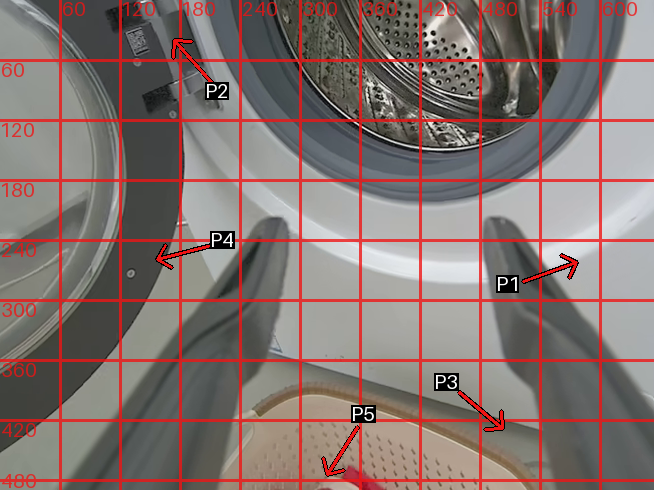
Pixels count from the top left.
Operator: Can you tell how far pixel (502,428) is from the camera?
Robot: 58.2 cm or so.
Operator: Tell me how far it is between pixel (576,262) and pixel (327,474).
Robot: That's roughly 36.3 cm.
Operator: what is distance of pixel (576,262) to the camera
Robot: Close to 38.5 cm.
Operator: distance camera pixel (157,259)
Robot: It's about 52.1 cm away.
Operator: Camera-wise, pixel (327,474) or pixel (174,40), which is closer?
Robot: pixel (174,40)
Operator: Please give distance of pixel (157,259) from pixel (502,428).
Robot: About 43.0 cm.
